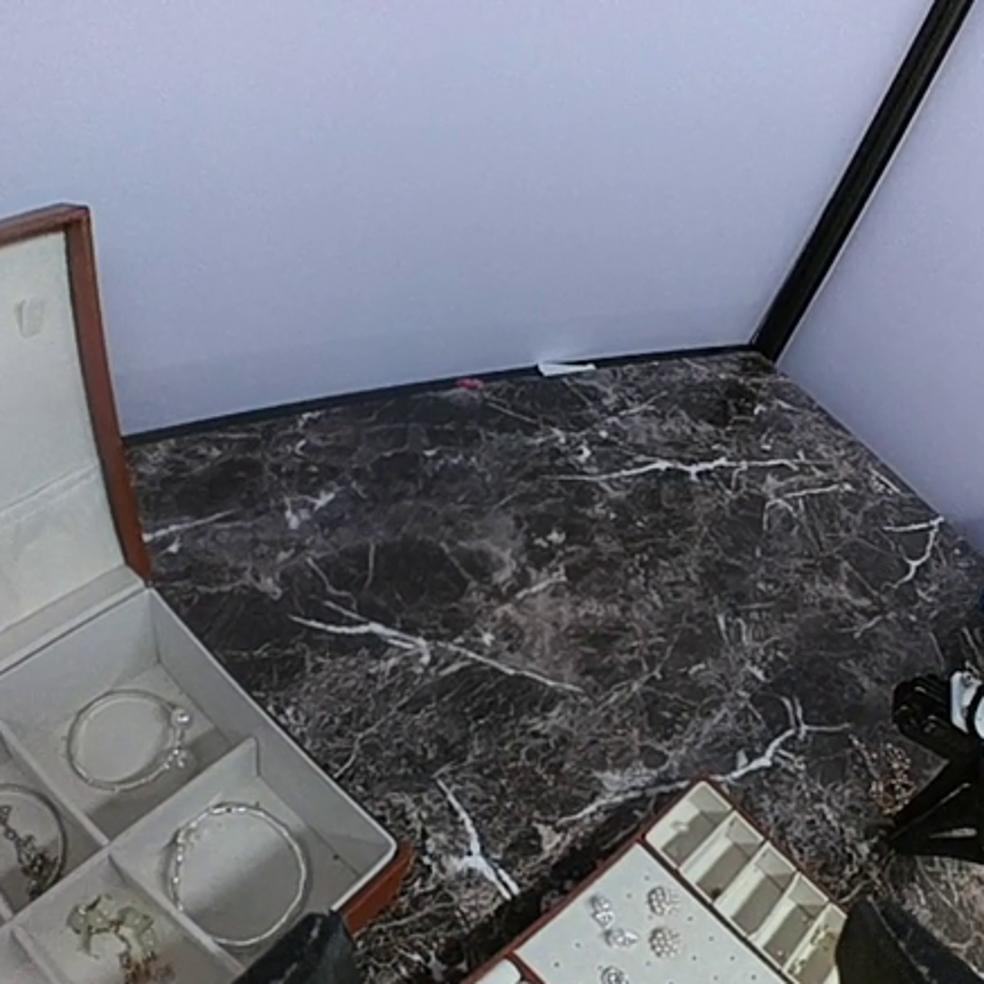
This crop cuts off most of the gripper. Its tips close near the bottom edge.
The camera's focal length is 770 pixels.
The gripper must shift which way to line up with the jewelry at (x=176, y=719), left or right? left
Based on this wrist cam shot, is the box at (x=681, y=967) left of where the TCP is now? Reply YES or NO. NO.
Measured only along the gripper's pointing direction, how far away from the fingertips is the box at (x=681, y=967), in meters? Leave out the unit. 0.148
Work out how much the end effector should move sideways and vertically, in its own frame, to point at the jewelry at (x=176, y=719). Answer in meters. left by 0.194 / down by 0.118
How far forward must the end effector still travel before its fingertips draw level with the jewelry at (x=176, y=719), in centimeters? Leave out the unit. 19.6
